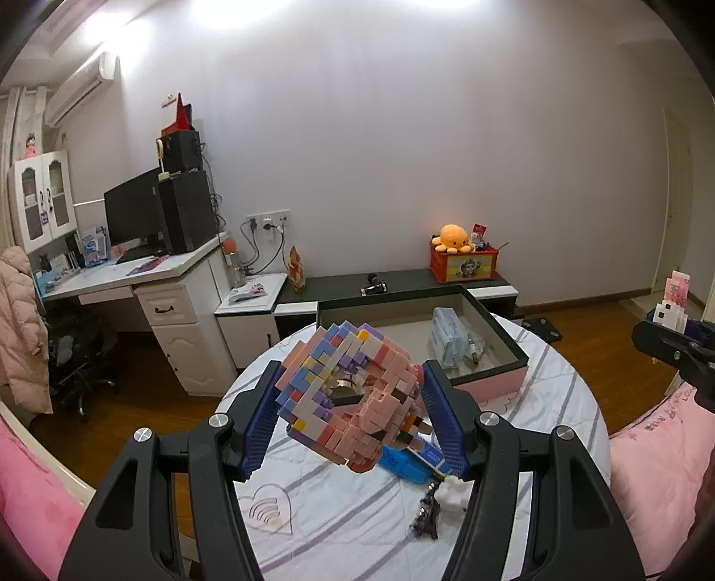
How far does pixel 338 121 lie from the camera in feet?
3.84

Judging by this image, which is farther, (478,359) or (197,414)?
(197,414)

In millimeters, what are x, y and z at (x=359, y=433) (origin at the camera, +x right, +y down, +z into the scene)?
(3, 47, 86)

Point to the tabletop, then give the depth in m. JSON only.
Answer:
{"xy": [358, 514], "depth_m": 0.209}

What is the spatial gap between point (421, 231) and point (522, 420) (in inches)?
49.91

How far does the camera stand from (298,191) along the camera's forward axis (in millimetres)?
1326

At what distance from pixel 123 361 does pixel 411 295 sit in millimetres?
2153

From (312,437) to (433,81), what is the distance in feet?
5.13

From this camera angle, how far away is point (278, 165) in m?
1.26

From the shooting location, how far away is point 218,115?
3.642ft

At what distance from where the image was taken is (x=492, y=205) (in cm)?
135.9

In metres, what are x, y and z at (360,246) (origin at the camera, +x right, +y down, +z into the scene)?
(0.053, -0.253, 1.463)

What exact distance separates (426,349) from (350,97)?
1264mm

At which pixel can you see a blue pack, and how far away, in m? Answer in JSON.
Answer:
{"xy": [409, 461], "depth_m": 0.244}

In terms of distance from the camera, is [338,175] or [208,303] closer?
[208,303]

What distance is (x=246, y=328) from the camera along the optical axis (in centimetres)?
123.0

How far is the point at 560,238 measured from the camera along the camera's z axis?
1.43 m

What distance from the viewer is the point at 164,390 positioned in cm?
128.3

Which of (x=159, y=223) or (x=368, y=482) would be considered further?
(x=159, y=223)
